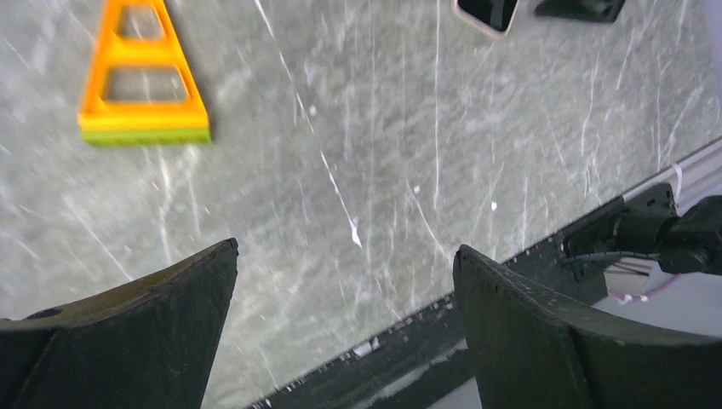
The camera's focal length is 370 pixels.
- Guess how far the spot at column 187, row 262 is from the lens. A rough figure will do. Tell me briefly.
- Close to 12 cm.
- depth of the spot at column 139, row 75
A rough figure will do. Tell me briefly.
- 32 cm or so.
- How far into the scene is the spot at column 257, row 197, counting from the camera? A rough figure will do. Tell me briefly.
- It's about 36 cm away.
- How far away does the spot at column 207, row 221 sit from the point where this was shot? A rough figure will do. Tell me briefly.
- Its depth is about 35 cm.
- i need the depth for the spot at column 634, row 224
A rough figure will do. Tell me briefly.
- It's roughly 47 cm from the lens.
